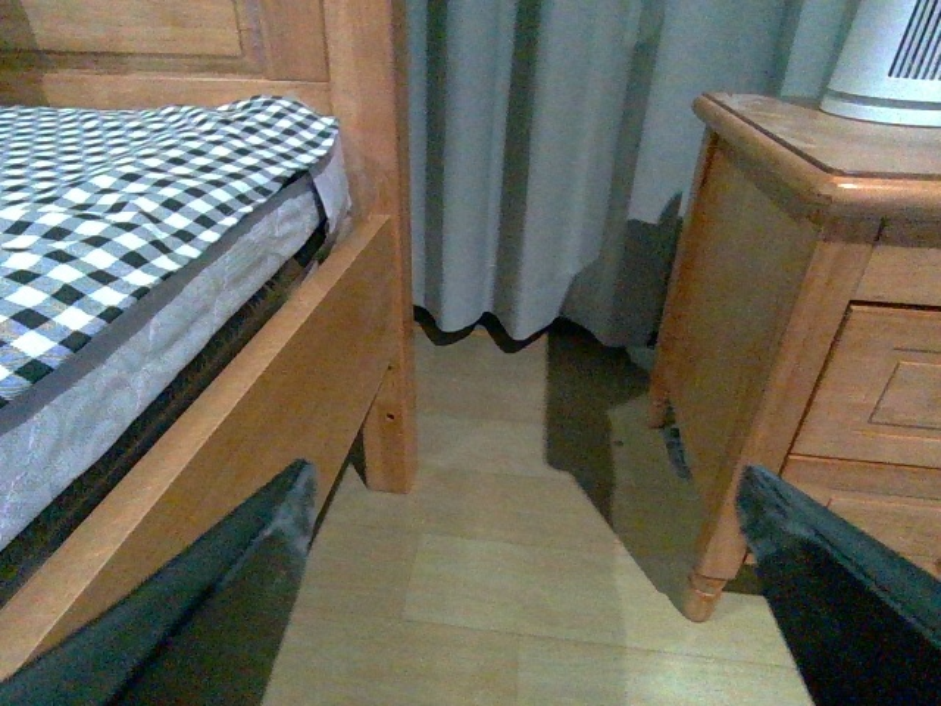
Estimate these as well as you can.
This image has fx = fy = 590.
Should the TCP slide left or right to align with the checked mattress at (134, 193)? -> left
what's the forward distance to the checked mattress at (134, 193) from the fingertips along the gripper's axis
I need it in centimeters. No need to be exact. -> 23 centimetres
